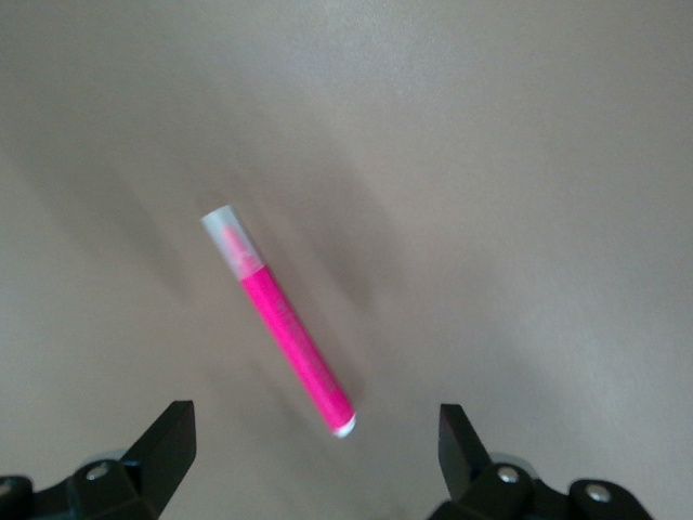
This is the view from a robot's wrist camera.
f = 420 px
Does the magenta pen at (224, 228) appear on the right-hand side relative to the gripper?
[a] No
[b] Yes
[a] No
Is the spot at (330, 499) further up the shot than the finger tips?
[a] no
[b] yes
[a] no
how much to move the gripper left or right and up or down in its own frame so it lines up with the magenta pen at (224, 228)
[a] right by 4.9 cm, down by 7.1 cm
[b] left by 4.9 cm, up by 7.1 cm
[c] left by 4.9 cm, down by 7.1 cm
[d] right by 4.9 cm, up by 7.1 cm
[b] left by 4.9 cm, up by 7.1 cm
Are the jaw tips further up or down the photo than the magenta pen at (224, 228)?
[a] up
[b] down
[b] down
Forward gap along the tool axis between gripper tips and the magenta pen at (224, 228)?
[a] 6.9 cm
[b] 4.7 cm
[b] 4.7 cm
